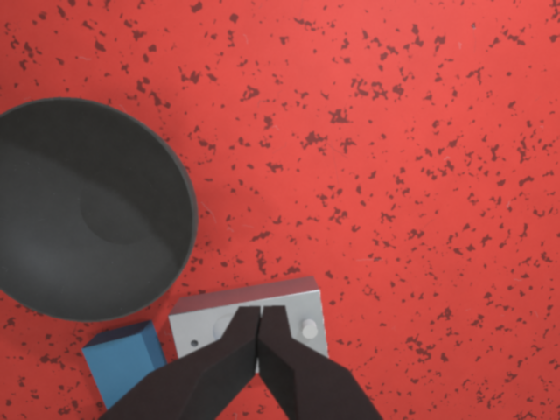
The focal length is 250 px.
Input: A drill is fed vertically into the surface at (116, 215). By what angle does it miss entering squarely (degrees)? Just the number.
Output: 0
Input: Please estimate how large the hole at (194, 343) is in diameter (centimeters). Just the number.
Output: 0.6
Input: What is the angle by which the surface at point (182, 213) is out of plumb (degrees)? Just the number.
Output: 54
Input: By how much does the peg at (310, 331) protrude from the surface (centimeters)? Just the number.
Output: 0.7
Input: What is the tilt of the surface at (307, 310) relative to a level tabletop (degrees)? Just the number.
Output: 0
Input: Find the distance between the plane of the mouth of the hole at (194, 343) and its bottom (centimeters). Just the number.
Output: 0.6
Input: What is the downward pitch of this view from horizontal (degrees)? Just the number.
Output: 81
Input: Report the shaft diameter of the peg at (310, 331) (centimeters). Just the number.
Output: 1.1
